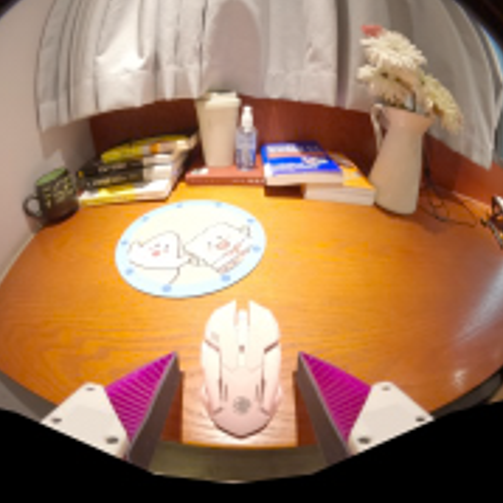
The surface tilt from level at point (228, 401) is 33 deg.
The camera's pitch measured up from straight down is 50 deg.
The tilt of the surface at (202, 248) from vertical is 90 deg.
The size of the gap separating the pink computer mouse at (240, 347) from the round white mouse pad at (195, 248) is 4.4 centimeters.
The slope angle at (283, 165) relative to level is 7 deg.
